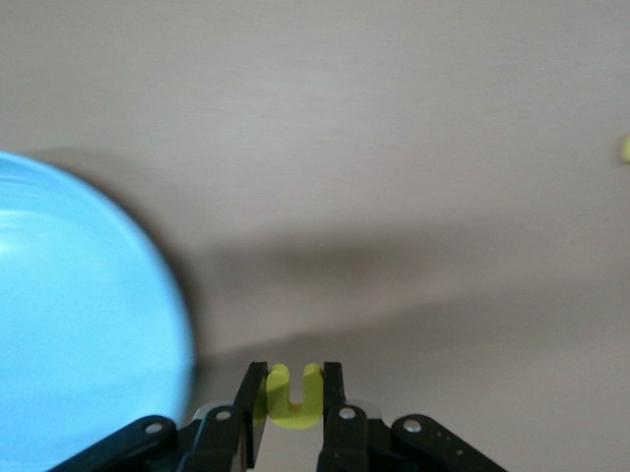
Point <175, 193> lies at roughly twenty centimetres from the camera.
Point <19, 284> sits twenty centimetres from the camera.
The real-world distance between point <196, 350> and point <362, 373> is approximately nine centimetres.
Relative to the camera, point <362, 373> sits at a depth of twenty-two centimetres.
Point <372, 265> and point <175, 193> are eleven centimetres apart.
